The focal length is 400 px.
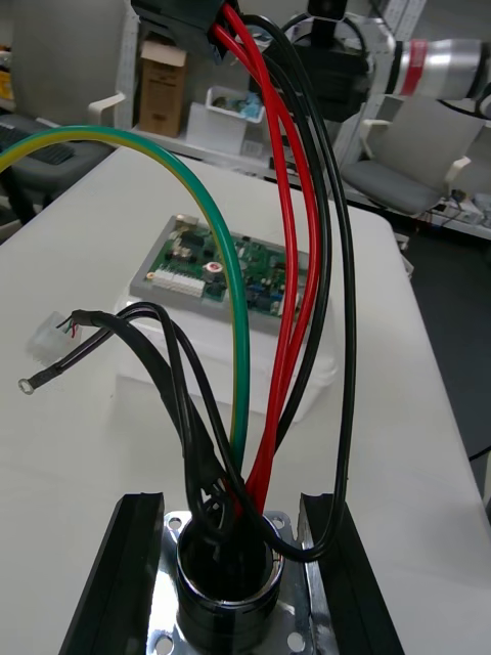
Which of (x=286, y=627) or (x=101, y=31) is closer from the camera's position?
(x=286, y=627)

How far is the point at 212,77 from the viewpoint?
8.390 ft

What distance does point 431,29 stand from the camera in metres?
2.37

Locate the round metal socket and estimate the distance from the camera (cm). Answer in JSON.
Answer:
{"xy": [223, 594], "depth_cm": 8.2}

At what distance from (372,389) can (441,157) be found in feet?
6.37

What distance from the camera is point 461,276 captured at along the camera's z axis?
256.6 cm

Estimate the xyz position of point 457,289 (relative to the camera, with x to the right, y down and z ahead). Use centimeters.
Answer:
(131.5, -22.6, 243.4)

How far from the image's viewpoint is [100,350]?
51.5cm

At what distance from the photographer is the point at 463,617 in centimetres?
37.1

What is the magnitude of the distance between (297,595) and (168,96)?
2857mm

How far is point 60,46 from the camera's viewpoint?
1469mm

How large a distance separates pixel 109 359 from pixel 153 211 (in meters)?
0.44

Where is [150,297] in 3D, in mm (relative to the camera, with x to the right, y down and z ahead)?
(-91, -29, 402)

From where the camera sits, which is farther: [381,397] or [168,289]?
[381,397]

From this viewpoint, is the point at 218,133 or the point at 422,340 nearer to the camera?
the point at 422,340

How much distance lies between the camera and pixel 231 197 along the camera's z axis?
966 millimetres

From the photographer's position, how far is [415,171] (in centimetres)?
215.8

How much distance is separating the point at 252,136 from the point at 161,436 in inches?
104.98
